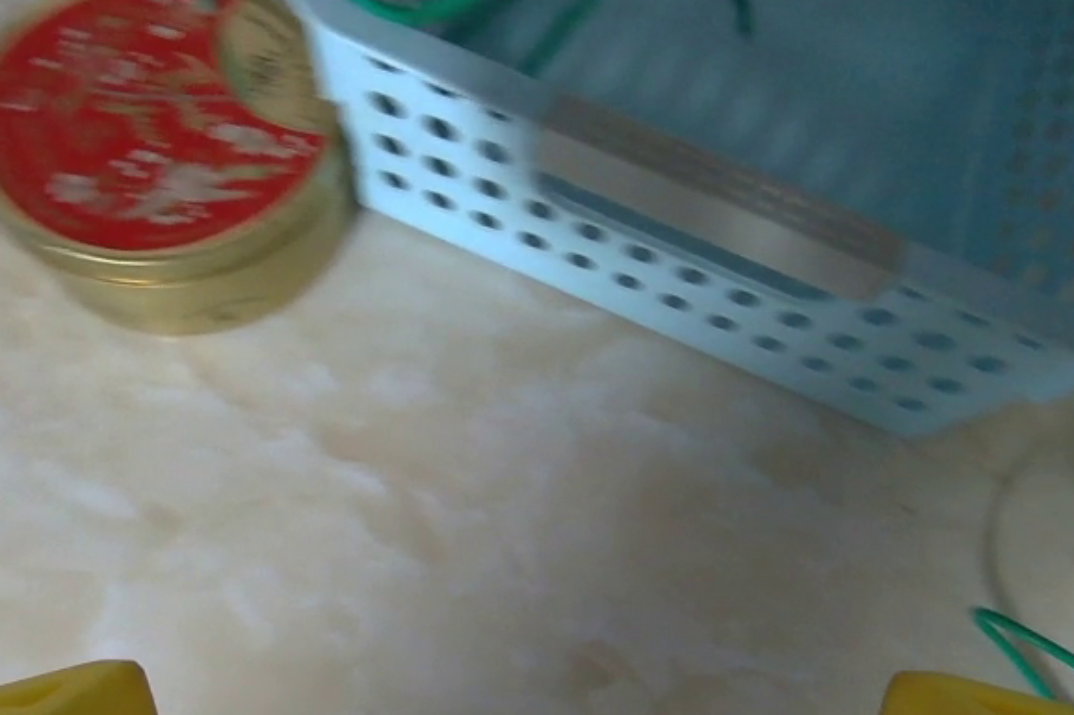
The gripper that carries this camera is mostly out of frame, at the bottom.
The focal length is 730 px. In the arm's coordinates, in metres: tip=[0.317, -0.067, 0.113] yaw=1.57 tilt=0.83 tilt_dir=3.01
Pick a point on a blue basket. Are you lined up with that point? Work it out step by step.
Blue basket: pixel (907, 158)
Spot straight below the gripper: (455, 713)
Offset right in the picture ≈ 0.156 m
Offset up in the picture ≈ 0.189 m
Picture right, in the arm's axes = (cos(yaw), sin(yaw)) = (cos(1.57), sin(1.57)) = (0.001, 1.000)
Picture up, in the arm's axes = (-sin(yaw), cos(yaw)) = (-1.000, 0.001)
Move = offset right × picture right + offset up × picture up = 0.156 × (0.001, 1.000) + 0.189 × (-1.000, 0.001) = (-0.189, 0.156) m
Target = tip + move = (0.317, -0.067) + (-0.189, 0.156) = (0.128, 0.089) m
Distance to move = √((-0.189)² + 0.156²) = 0.245 m
Lined up (within 0.02 m)? 0.245 ≥ 0.02, so no
